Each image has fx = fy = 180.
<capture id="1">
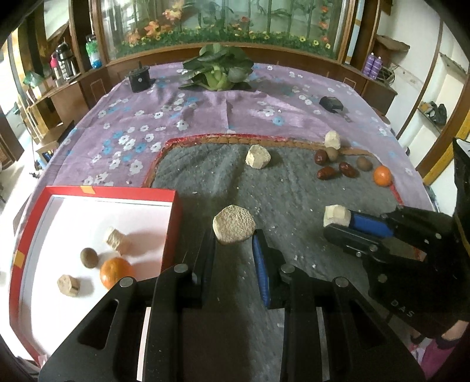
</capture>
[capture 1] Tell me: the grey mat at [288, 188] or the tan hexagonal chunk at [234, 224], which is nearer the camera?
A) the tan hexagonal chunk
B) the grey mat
A
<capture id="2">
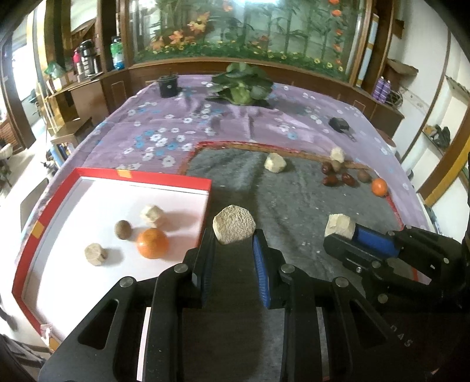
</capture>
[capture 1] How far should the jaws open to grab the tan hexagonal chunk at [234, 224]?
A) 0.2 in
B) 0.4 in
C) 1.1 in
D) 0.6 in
C
